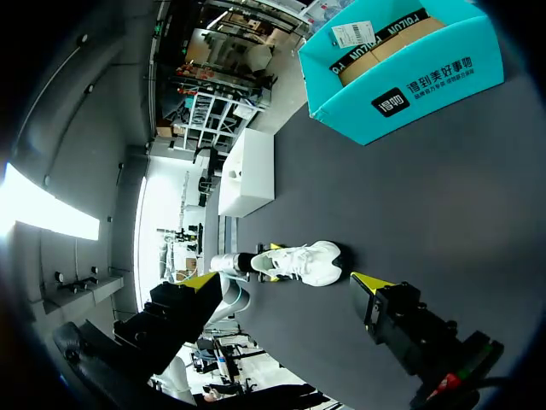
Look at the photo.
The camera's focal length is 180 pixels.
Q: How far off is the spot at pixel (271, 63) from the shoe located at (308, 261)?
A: about 4.84 m
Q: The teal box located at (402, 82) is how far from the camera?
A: about 0.17 m
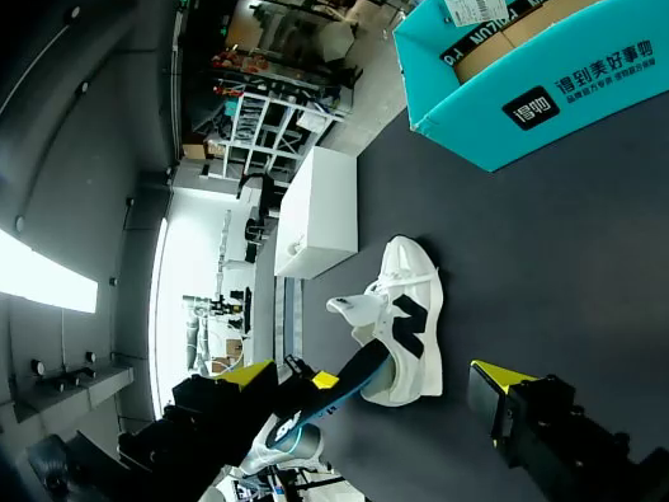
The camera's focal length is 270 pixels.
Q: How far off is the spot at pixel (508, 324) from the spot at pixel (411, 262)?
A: about 0.18 m
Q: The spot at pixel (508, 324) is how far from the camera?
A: about 0.28 m
